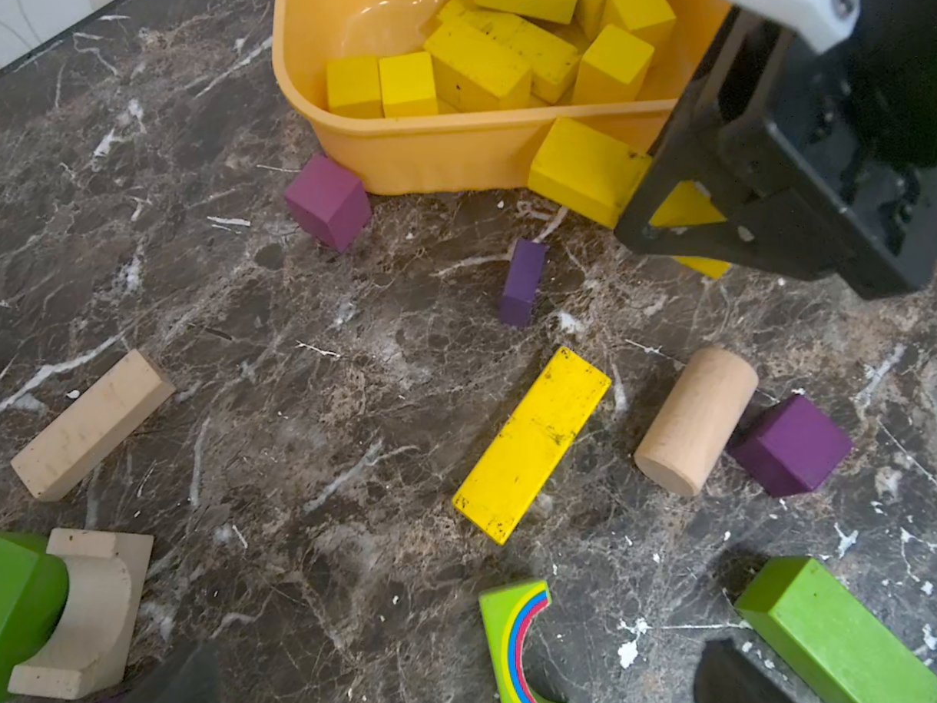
1. If this photo were rotated 90 degrees counterclockwise, would the beige wooden cylinder seen at (681, 447) be above or below the yellow bar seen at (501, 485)? Return JSON.
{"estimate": "above"}
2. If the robot turned its wrist camera as little as possible so that the beige wooden cylinder seen at (681, 447) just slipped out of view, would it turn right or left? Return JSON.
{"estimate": "left"}
